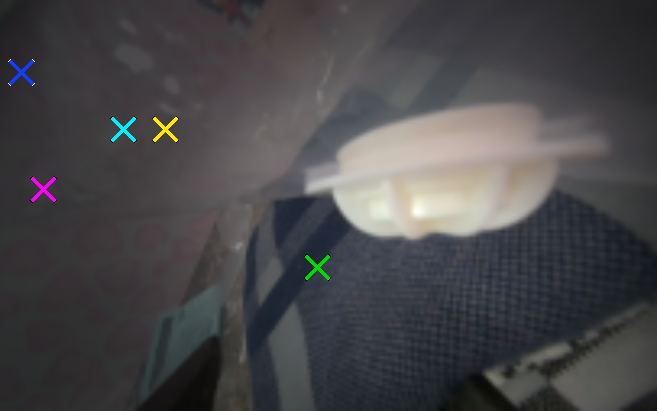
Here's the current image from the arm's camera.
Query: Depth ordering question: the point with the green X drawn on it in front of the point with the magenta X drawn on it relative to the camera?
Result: Yep.
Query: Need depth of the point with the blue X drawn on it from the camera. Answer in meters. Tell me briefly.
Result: 0.390 meters, roughly.
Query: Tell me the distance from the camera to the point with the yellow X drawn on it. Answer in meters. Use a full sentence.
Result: The point with the yellow X drawn on it sits about 0.514 meters away.
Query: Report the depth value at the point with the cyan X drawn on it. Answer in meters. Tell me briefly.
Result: The depth is 0.475 meters.
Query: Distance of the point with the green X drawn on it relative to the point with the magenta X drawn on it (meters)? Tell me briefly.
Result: That's roughly 0.560 meters.
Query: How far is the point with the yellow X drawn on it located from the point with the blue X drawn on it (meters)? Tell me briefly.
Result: ~0.200 meters
